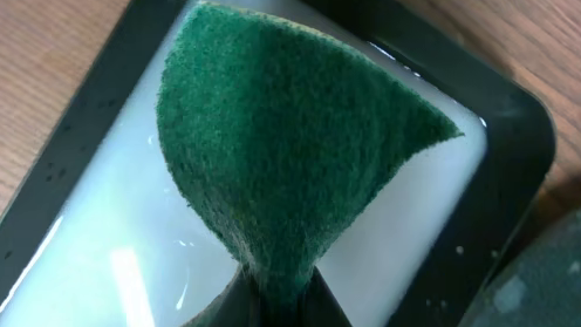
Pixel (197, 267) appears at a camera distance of 18.8 cm.
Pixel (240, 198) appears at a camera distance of 7.9 cm.
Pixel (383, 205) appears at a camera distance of 20.0 cm.
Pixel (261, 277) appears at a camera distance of 7.9 cm.
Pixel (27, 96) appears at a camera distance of 17.1 cm.
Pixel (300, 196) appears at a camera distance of 7.9 cm.
